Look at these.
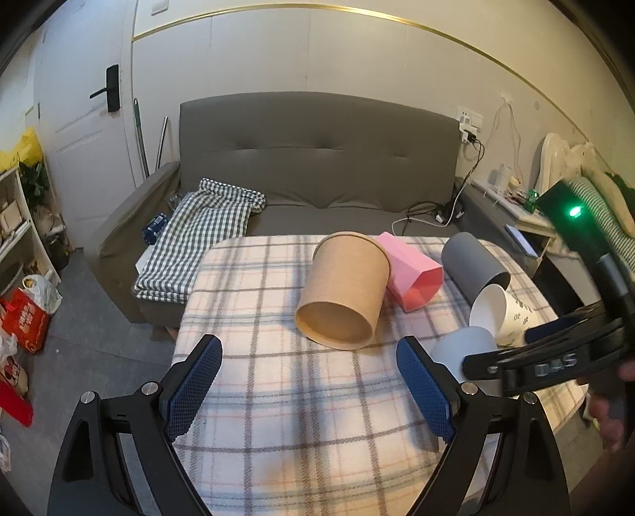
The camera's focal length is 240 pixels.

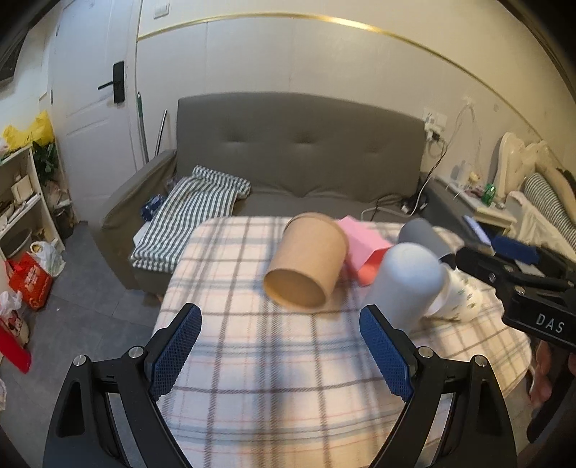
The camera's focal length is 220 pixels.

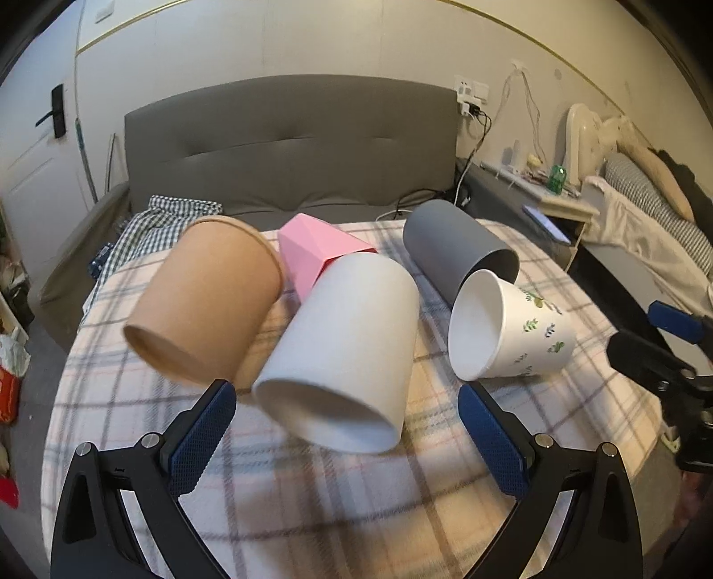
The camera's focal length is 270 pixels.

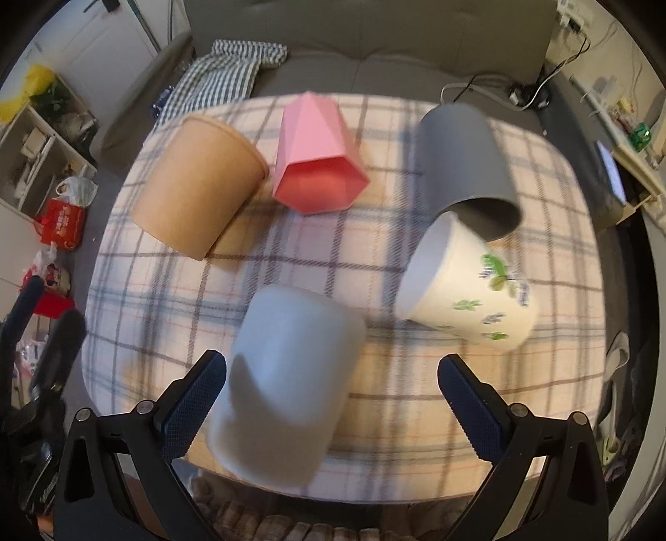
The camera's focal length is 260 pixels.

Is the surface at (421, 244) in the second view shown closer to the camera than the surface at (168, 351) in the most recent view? No
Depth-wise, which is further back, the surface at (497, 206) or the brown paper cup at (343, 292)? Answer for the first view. surface at (497, 206)
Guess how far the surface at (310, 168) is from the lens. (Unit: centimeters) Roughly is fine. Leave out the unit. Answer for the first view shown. 86
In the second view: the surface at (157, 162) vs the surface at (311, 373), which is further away surface at (157, 162)
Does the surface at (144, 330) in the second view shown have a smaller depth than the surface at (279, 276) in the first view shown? No
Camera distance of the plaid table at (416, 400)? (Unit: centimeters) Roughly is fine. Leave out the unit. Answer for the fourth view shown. 16
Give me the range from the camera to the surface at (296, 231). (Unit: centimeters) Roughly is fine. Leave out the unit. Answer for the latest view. 19
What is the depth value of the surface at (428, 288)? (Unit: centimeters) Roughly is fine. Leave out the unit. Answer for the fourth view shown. 13
